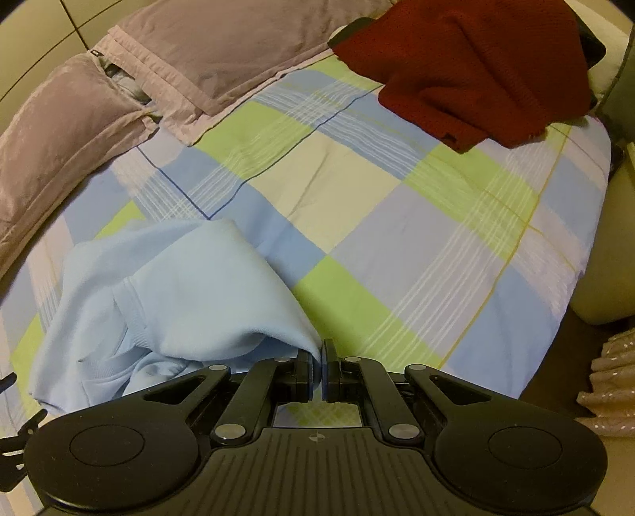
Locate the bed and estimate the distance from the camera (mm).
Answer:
[397, 206], 354 mm

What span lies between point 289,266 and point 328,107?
0.31 m

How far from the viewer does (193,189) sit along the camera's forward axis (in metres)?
0.42

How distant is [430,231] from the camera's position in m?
0.33

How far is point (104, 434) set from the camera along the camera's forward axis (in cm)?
4.4

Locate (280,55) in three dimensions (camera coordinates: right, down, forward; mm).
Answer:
(-63, -471, 502)

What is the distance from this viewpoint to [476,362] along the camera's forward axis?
266 millimetres

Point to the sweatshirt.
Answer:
(179, 286)

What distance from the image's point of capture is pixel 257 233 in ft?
1.21

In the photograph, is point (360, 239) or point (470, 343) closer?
point (470, 343)

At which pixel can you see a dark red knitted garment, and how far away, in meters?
(476, 68), 0.356 meters

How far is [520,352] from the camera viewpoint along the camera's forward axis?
258 millimetres

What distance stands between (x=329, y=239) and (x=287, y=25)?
21.72 inches

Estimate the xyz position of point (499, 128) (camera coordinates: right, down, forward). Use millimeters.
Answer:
(318, -243, 369)

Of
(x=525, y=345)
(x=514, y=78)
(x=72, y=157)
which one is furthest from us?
(x=72, y=157)

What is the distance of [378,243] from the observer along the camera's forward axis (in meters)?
0.34

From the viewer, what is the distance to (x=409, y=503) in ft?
0.11

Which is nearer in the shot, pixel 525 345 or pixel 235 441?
pixel 235 441

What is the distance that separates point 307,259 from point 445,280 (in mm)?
162

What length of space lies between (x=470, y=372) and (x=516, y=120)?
1.408 ft
